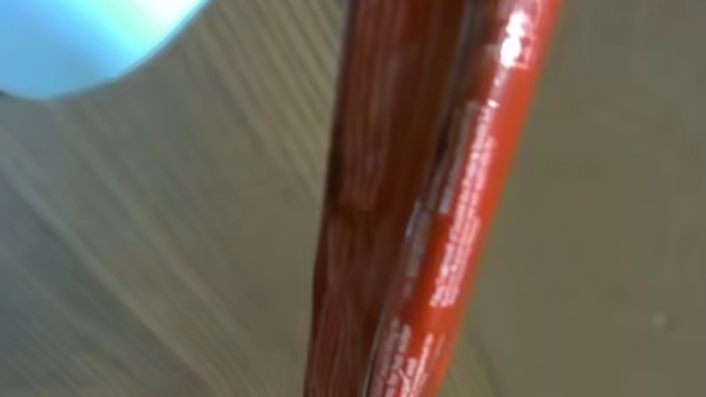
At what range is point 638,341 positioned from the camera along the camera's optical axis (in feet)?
1.141

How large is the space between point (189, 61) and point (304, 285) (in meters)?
0.102

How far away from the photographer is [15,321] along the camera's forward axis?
7.70 inches

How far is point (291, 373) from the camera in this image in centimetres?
28.1

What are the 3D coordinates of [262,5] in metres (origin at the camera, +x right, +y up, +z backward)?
(-0.034, 0.073, -0.262)

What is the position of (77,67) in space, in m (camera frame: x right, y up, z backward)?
(-0.065, 0.031, -0.165)

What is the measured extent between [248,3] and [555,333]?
250mm

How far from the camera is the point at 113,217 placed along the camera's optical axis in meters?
0.218

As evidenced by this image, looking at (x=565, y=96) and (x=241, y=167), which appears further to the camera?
(x=565, y=96)

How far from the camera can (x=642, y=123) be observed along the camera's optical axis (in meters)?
0.268

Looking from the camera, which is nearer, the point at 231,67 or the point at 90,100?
the point at 90,100

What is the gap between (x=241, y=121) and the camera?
0.842 ft

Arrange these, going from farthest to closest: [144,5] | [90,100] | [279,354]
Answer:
[279,354] → [90,100] → [144,5]

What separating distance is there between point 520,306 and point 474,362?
4.4 centimetres

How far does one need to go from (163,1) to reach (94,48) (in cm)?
1.9

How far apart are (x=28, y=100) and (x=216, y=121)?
6.7cm

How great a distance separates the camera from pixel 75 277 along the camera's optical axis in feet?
0.687

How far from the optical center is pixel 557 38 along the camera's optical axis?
0.266 metres

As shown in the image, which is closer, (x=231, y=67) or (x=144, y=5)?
(x=144, y=5)

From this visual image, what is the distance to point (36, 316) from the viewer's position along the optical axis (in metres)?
0.200

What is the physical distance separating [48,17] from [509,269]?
0.275 m

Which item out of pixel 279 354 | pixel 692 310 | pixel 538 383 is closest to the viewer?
pixel 279 354

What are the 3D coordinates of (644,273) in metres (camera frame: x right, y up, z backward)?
(0.141, -0.036, -0.317)
